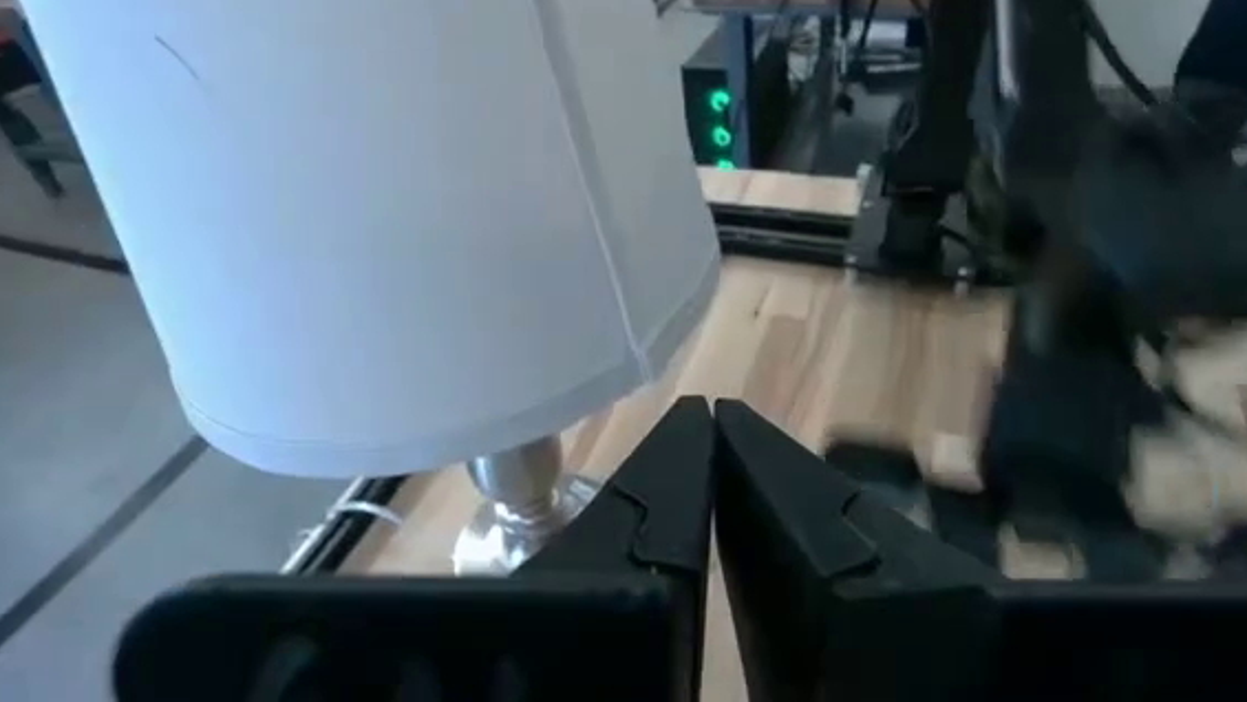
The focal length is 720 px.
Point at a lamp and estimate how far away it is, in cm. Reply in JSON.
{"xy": [367, 84], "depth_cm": 21.9}
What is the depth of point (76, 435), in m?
2.218
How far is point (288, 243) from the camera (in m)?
0.231
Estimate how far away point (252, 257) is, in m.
0.234
